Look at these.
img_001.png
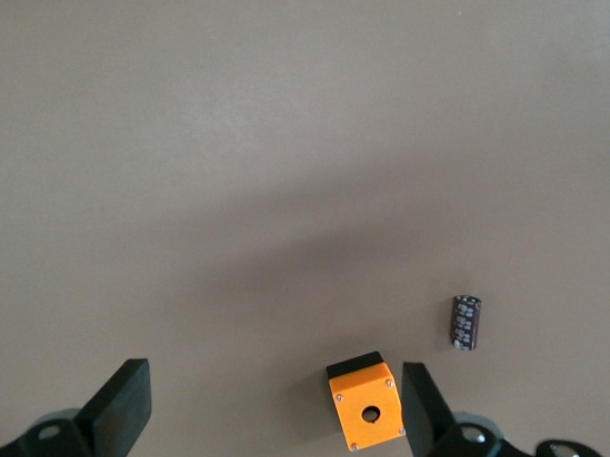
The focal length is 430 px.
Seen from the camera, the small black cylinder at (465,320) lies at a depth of 523 mm.
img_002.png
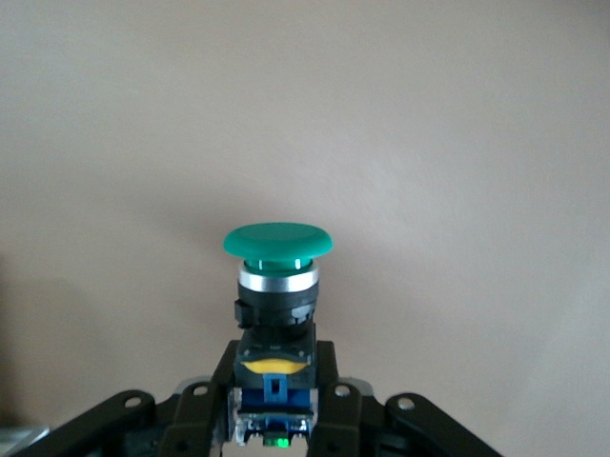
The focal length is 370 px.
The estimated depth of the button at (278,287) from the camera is 125 mm.
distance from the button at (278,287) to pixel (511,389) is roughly 311 mm
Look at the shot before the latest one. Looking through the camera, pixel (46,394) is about 524 mm away.
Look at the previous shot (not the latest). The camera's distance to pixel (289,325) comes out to 532 mm.
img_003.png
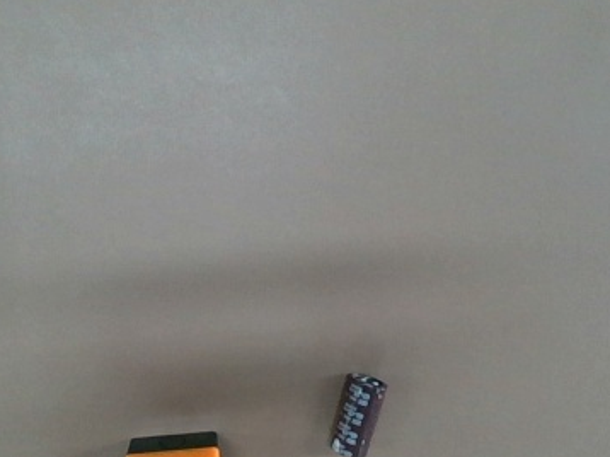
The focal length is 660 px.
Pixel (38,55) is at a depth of 468 mm.
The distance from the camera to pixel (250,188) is 500 mm.
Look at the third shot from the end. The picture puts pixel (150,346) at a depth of 523 mm.
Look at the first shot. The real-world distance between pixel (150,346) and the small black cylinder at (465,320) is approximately 384 mm.
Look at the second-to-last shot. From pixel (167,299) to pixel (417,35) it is 321 mm.
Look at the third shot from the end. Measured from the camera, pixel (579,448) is 97 mm away.
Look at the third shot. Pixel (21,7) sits 463 mm from the camera.
